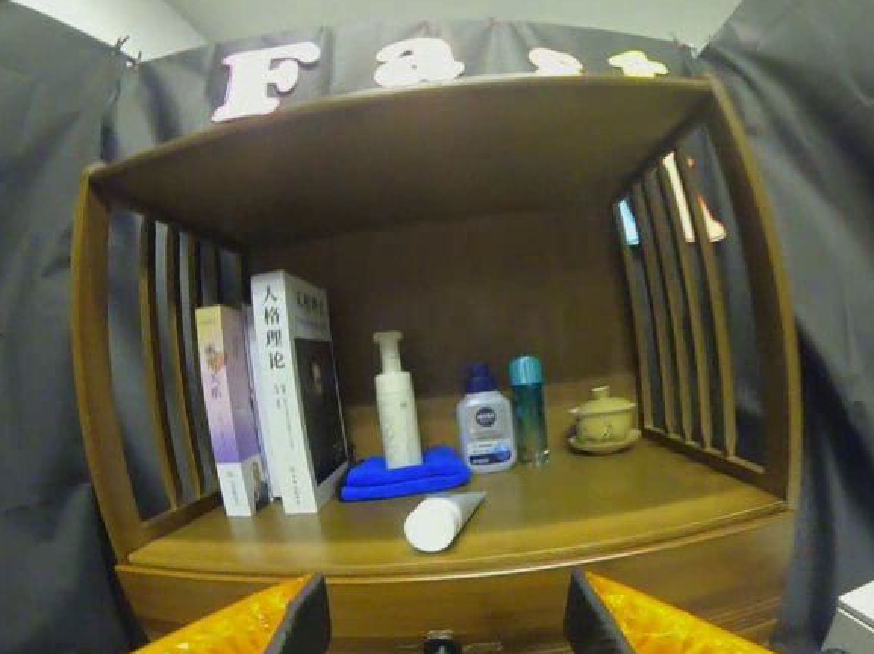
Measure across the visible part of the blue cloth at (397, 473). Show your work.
Real span ≈ 12.7 cm
Edge pixels: (345, 481), (465, 465)
Span in the image = sqrt((465 - 345)^2 + (481 - 465)^2) = 121 px
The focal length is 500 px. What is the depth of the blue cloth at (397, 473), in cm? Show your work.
Distance from the camera = focal length * real span / span in the image = 500 * 12.7 / 121 = 52.5 cm
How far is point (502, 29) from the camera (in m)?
1.06
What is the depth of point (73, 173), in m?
0.81
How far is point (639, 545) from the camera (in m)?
0.31
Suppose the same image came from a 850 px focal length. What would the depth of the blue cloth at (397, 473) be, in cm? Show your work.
Distance from the camera = focal length * real span / span in the image = 850 * 12.7 / 121 = 89.2 cm
